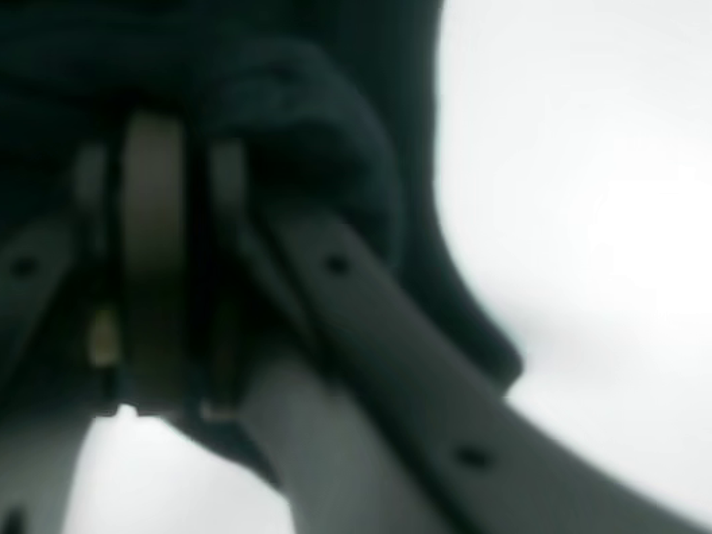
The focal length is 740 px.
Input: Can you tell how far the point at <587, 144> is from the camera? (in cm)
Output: 17.1cm
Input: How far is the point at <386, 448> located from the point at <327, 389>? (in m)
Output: 0.011m
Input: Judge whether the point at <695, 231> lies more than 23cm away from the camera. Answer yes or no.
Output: no
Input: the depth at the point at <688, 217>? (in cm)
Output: 17.3cm
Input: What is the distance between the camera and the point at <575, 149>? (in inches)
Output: 6.7in
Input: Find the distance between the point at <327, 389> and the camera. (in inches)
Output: 2.9in
